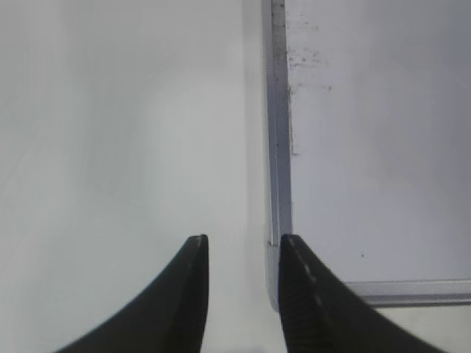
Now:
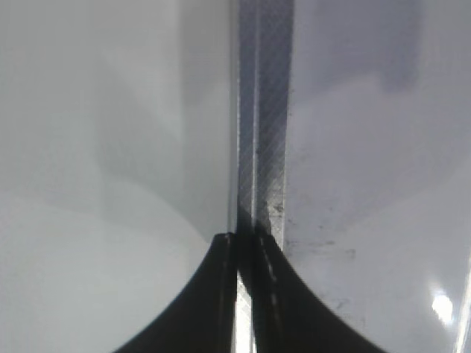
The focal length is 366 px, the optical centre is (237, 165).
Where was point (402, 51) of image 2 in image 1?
out of view
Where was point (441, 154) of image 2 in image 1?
out of view
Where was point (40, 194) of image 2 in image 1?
[187, 16]
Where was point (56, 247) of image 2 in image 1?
[191, 40]
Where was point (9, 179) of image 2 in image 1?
[176, 10]
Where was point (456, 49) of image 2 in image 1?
out of view
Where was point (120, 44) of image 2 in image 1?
out of view
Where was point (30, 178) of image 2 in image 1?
[184, 10]
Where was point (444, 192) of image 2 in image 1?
[363, 14]
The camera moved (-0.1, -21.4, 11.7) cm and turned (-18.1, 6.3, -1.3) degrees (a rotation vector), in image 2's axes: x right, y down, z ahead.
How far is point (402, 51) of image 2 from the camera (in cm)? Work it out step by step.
Match in image 1: out of view, so can't triangulate
Depth ~ 11.8 cm
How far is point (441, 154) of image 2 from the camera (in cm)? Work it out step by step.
Match in image 1: out of view, so can't triangulate
Depth ~ 13.0 cm
